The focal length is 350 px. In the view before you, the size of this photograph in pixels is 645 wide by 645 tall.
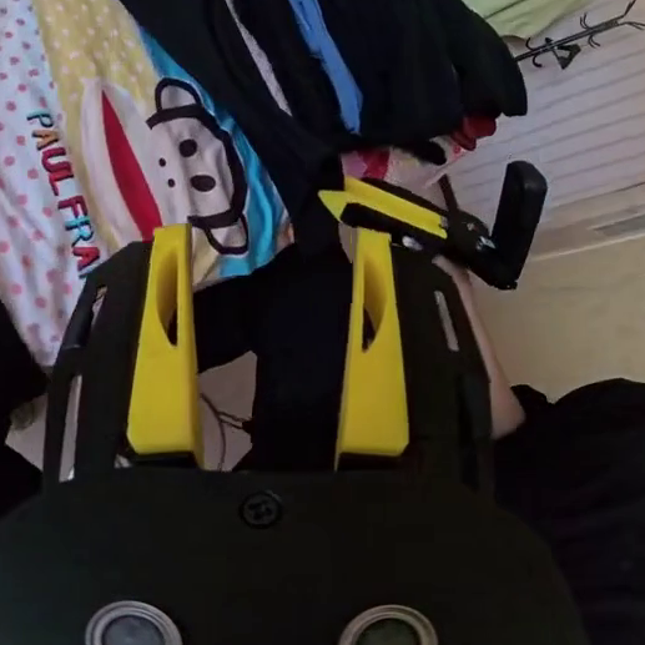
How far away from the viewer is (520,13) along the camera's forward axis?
1.269 m

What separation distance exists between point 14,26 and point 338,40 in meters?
0.435

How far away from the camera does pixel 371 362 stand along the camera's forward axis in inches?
3.27

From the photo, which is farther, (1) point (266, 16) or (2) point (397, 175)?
(2) point (397, 175)

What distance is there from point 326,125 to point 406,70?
0.467 feet

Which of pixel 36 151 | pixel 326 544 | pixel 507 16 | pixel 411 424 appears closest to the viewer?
pixel 326 544

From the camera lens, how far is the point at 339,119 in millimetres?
452

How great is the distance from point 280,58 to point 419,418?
0.505m

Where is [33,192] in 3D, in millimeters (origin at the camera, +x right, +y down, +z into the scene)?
(-222, -88, 199)

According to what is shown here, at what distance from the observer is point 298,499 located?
2.21 inches

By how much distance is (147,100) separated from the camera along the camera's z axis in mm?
272

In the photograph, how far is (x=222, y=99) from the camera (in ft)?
1.077

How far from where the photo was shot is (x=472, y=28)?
1.591ft

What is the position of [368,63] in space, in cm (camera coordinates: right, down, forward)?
(7.8, -36.4, 41.5)

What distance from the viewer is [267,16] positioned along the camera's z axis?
1.201ft

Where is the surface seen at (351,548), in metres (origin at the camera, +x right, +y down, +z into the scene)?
(0.005, 0.036, 0.052)

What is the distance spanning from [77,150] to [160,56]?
162 mm

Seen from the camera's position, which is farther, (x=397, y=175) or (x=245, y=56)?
(x=397, y=175)

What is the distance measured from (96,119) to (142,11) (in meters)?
0.168

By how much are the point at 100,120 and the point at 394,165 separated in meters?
0.524

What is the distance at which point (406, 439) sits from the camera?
72 millimetres

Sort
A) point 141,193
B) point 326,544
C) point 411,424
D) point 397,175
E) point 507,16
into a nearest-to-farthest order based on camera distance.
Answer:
point 326,544
point 411,424
point 141,193
point 397,175
point 507,16

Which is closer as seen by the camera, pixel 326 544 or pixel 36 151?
pixel 326 544
